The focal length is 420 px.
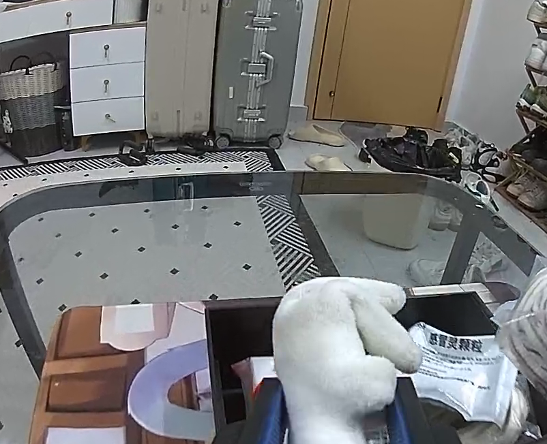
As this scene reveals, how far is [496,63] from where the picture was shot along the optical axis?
2081 millimetres

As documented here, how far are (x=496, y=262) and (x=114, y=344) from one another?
465mm

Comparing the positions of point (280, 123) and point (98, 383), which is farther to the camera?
point (280, 123)

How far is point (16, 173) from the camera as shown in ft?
5.344

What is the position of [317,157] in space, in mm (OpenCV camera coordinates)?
(190, -288, 1849)

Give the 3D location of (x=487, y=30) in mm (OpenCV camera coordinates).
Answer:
(1232, -1227, 2131)

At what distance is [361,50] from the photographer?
2.269 metres

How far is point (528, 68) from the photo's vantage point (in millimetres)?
1506

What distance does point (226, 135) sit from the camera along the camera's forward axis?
6.211ft

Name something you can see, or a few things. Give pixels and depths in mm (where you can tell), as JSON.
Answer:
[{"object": "printed mat", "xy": [95, 429], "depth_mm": 224}, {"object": "white plush toy", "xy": [341, 374], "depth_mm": 102}, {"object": "glass table", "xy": [123, 252]}, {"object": "silver suitcase", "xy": [259, 68], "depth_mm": 1741}, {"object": "woven basket", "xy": [31, 102], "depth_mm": 1668}, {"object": "black box", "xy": [232, 347], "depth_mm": 236}]

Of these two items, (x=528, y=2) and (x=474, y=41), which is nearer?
(x=528, y=2)

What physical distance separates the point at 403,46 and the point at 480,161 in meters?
0.886

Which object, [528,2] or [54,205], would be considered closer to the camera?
[54,205]

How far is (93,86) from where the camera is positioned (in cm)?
166.9

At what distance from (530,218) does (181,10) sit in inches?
68.40

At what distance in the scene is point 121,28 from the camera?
1574 millimetres

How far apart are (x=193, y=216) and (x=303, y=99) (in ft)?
6.509

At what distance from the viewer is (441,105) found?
253.3cm
